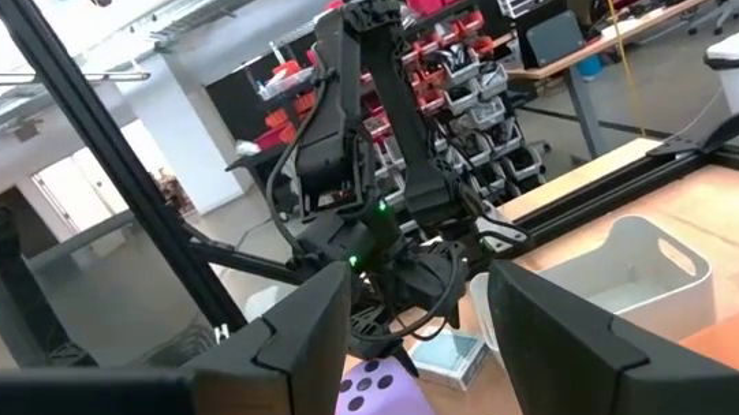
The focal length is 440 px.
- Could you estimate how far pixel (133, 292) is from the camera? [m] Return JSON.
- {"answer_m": 1.054}
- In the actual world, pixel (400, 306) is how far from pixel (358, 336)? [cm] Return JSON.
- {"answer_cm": 5.4}
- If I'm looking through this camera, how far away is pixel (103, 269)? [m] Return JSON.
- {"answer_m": 1.041}
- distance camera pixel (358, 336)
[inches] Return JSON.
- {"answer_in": 17.2}
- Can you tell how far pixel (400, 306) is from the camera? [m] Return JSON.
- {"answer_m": 0.457}
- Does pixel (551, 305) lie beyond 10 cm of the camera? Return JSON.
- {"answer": false}
